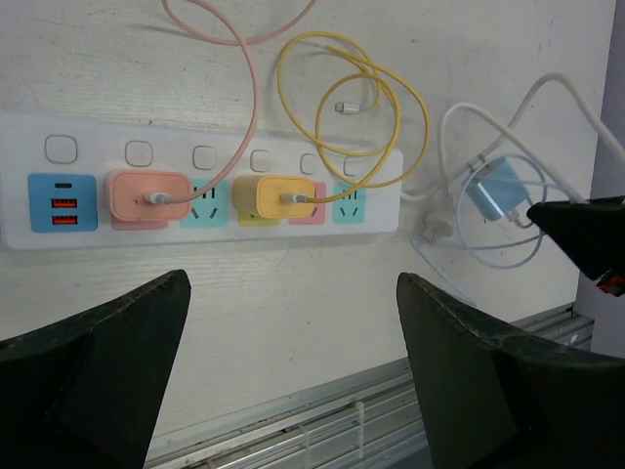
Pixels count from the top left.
Find the depth of the spot at <243, 169>.
Answer: 0.285 m
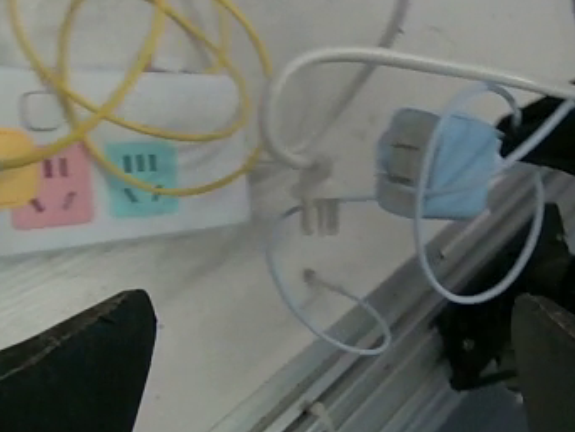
Find the depth of the spot at <115, 36>.
Answer: 0.338 m
